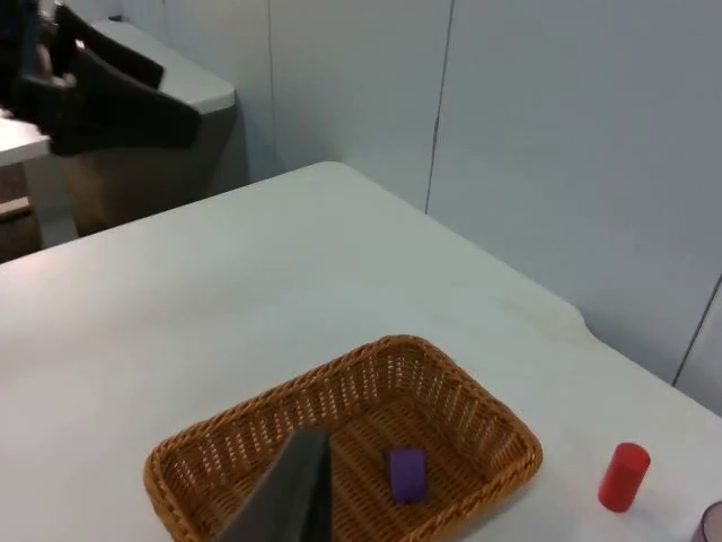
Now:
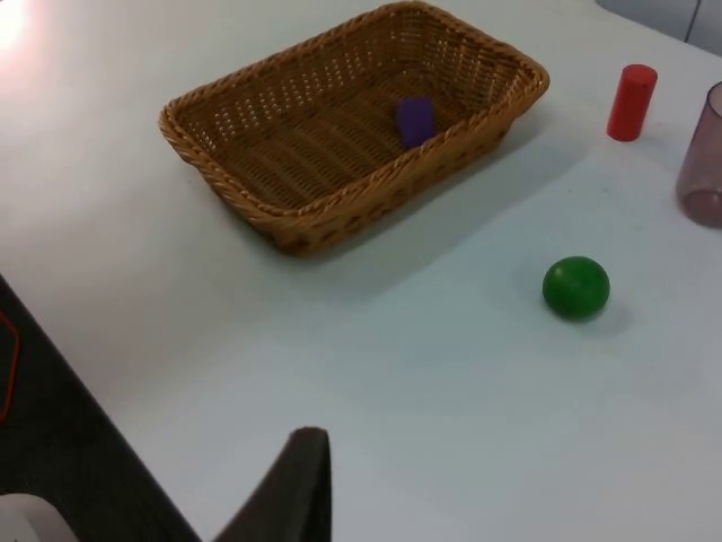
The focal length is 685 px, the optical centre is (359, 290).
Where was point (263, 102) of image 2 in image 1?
[254, 435]
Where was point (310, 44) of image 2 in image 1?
[309, 378]
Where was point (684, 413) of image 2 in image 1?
out of view
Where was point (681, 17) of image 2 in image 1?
[673, 357]
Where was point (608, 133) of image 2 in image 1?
[600, 500]
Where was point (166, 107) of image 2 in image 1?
[153, 453]
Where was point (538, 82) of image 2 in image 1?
[531, 457]
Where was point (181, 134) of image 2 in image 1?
[163, 493]
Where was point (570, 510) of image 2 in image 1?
out of view
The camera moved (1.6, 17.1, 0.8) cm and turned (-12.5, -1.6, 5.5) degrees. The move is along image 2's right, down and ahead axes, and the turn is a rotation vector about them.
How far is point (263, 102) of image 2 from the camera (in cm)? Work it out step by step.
In image 1: (254, 435)
Lens distortion: small
Corrected for the turn = (254, 435) rotated by (12.5, 1.6, -5.5) degrees = (283, 292)
Disparity in y = 292 - 102 = 190 px
Pixels from centre = 292 - 290 = 2 px
Depth = (focal length * move down - pixels from centre * move ahead) / disparity = (685 * 17.1 - 2 * 0.8) / 190 = (11713.5 - 1.6) / 190 = 11711.9 / 190 = 61.6 cm
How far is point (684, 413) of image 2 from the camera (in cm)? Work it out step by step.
In image 1: out of view, so can't triangulate
Depth by eye: about 44.1 cm
